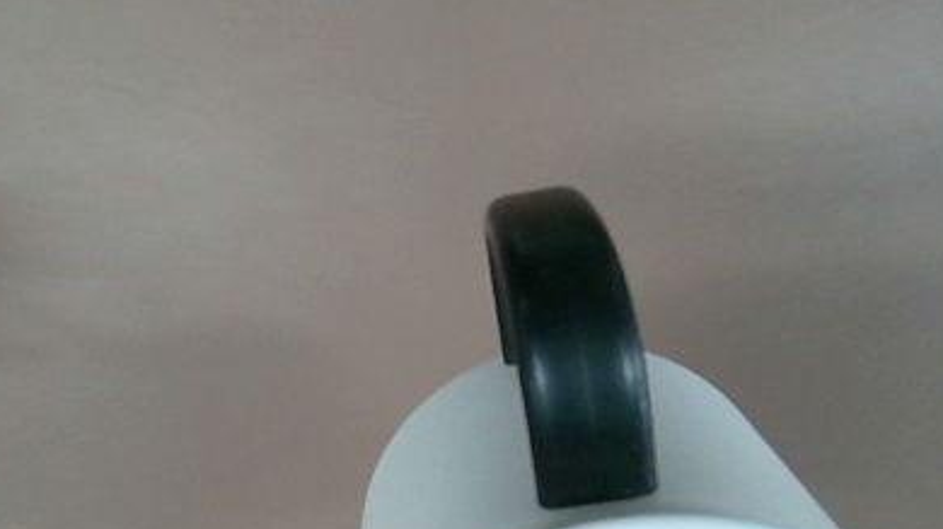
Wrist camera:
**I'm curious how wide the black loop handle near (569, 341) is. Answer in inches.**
To fit around the black loop handle near (569, 341), the fingers should spread 0.7 inches.

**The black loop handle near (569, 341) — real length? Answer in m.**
In the real world, the longest dimension of the black loop handle near (569, 341) is about 0.045 metres.

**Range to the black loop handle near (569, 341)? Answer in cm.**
The black loop handle near (569, 341) is at a depth of 11.9 centimetres.

